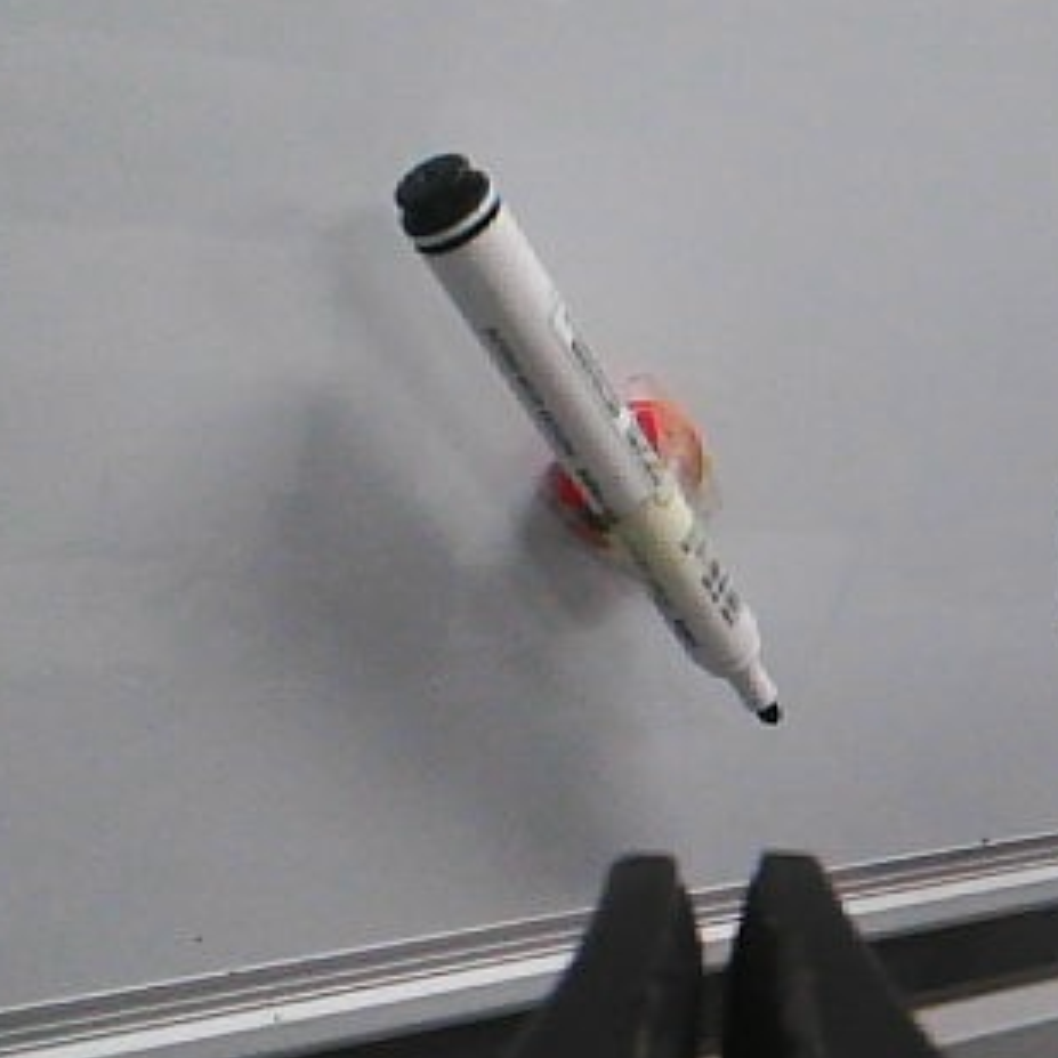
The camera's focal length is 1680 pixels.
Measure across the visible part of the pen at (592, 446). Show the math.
Real size ≈ 1.4 cm
Endpoints: (562, 465), (634, 420)
Apparent size = sqrt((634 - 562)^2 + (465 - 420)^2) = 85 px
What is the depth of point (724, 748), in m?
0.35
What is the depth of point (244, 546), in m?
0.28
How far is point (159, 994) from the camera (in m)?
0.30
